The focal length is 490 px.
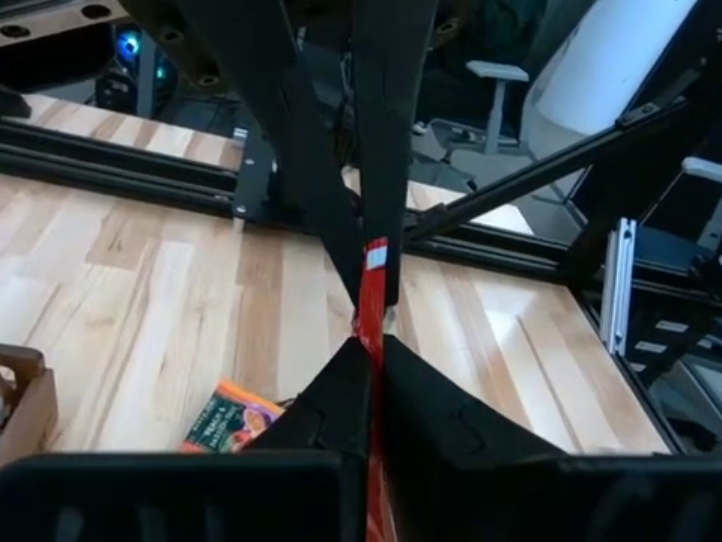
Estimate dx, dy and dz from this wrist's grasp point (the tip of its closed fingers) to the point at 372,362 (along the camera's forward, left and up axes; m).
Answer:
(-0.018, 0.001, 0.003)

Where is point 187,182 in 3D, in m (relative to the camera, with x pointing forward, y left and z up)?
(0.529, 0.193, 0.097)

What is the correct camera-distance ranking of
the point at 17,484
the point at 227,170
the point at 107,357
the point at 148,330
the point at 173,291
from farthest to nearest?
1. the point at 227,170
2. the point at 173,291
3. the point at 148,330
4. the point at 107,357
5. the point at 17,484

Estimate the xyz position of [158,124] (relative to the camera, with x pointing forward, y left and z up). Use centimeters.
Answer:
(63.3, 27.0, 19.5)

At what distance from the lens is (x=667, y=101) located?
505mm

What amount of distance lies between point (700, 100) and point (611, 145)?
0.083 meters

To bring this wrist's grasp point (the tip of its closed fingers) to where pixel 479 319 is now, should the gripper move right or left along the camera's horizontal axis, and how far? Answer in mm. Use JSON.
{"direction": "right", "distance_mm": 121}

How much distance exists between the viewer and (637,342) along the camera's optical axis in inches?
28.10

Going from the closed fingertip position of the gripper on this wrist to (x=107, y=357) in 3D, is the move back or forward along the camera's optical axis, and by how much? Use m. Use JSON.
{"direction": "forward", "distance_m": 0.234}

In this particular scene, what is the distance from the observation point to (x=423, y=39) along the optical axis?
10.0 cm

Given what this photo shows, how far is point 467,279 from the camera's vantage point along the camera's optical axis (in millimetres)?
577

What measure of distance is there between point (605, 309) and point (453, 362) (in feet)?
0.750

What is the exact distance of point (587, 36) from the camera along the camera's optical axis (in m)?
2.505

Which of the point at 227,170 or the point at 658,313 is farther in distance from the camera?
the point at 658,313

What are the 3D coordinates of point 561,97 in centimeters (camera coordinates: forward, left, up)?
(263.5, -105.4, 91.6)

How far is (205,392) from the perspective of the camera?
34.9 cm

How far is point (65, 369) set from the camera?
1.067ft

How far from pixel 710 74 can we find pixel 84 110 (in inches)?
27.34

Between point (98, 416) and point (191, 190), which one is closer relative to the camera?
point (98, 416)

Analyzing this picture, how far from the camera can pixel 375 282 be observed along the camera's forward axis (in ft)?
0.340

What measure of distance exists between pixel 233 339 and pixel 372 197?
31.7cm

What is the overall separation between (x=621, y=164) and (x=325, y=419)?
58.4 cm

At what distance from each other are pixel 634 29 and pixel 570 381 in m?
2.514

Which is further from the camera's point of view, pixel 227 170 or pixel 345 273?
pixel 227 170

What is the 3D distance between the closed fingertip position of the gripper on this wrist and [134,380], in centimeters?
28.6

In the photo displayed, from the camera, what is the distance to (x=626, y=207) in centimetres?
57.6

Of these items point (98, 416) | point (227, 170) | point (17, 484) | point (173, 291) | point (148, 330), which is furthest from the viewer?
point (227, 170)
